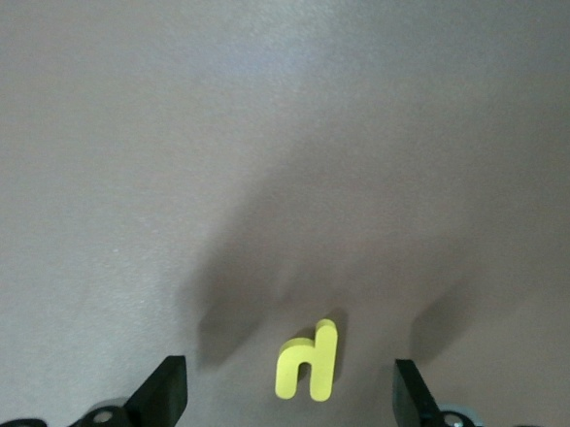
The yellow letter at (298, 351) — depth in centimeters? Format: JSON
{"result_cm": 14.8}
How should I move — left/right, up/down — so the gripper aims at the yellow letter at (298, 351) in centimeters? Format: JSON Use signs: + is right and up.
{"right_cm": 0.4, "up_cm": 1.8}
